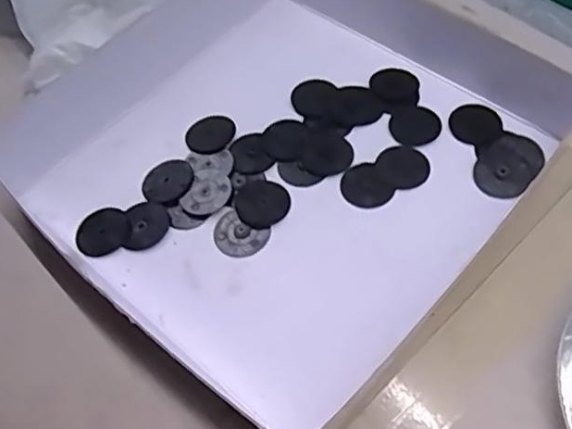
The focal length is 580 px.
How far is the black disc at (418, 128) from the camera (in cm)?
30.2
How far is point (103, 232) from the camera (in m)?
0.28
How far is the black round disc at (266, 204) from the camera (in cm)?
28.5
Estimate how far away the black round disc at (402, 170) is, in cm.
29.0
